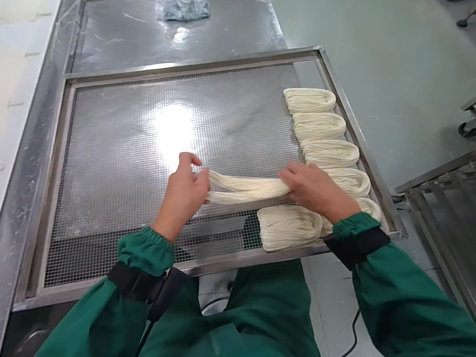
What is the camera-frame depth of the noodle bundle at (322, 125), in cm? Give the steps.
Opposite edges: (292, 128), (346, 124)
Actual size across the view ≈ 14.4 cm
Apparent size = √((346 − 292)² + (128 − 124)²) = 54 px
Focal length ≈ 210 px
Depth = focal length × actual size / apparent size = 210 × 14.4 / 54 = 56.0 cm
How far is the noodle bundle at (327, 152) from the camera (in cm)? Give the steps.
Opposite edges: (303, 154), (359, 153)
Actual size across the view ≈ 14.4 cm
Apparent size = √((359 − 303)² + (154 − 153)²) = 56 px
Depth = focal length × actual size / apparent size = 210 × 14.4 / 56 = 54.0 cm
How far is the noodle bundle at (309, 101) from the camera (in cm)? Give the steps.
Opposite edges: (285, 102), (336, 98)
Actual size across the view ≈ 14.4 cm
Apparent size = √((336 − 285)² + (102 − 98)²) = 51 px
Depth = focal length × actual size / apparent size = 210 × 14.4 / 51 = 59.3 cm
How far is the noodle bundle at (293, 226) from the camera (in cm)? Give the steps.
Opposite edges: (259, 227), (322, 227)
Actual size across the view ≈ 14.0 cm
Apparent size = 322 − 259 = 63 px
Depth = focal length × actual size / apparent size = 210 × 14.0 / 63 = 46.7 cm
